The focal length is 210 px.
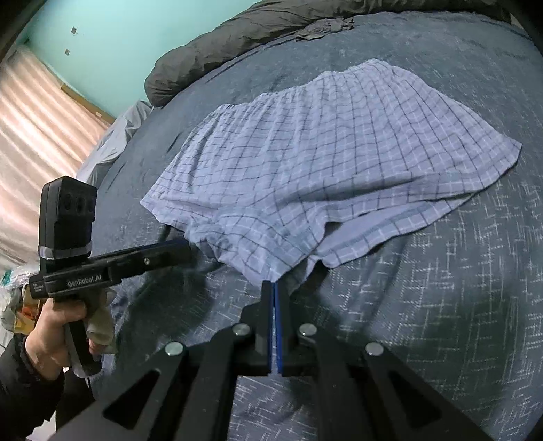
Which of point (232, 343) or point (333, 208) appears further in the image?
point (333, 208)

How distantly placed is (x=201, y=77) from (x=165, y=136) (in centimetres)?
46.6

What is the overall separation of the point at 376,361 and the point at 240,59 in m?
0.83

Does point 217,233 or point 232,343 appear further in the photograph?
point 217,233

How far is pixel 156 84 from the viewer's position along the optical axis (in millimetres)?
786

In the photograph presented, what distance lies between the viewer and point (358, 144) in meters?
0.17

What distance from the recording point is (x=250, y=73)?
1.534 ft

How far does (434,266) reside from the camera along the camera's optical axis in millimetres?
100

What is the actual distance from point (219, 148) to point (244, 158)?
7.3cm

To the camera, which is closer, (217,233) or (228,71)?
(217,233)

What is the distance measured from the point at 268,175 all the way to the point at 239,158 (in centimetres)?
6.1

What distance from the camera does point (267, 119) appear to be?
266 mm

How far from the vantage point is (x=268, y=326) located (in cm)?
7.6

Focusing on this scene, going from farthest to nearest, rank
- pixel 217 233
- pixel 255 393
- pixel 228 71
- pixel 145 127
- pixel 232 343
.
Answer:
pixel 145 127 > pixel 228 71 > pixel 217 233 > pixel 255 393 > pixel 232 343

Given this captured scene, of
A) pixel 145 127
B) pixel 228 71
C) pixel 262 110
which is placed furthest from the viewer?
pixel 145 127

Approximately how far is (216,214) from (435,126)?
22.7 centimetres

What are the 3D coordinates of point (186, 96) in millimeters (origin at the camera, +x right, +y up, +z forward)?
(-332, 495, 701)

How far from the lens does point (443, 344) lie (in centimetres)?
7.4

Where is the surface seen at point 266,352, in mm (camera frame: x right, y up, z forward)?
(-2, -45, 64)

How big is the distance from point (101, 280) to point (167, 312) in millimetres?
99

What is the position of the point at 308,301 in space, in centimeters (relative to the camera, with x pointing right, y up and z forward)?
(2.5, -5.5, 13.7)

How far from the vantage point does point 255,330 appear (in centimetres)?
7.4

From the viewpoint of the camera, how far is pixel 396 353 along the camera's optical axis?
3.44 inches
